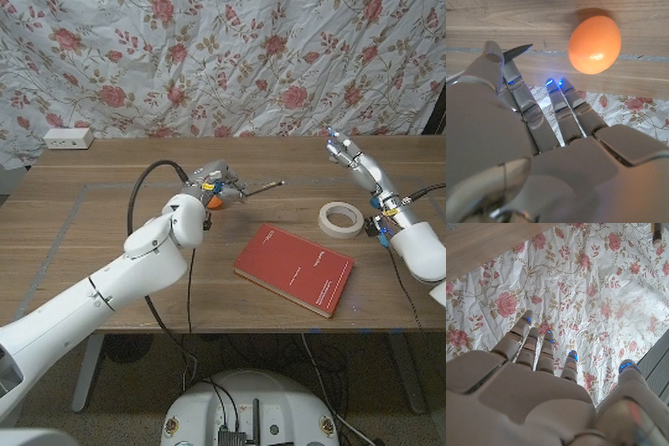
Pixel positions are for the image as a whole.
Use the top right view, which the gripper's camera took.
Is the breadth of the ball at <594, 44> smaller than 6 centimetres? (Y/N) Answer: N
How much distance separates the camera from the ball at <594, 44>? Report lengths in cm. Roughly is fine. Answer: 18 centimetres
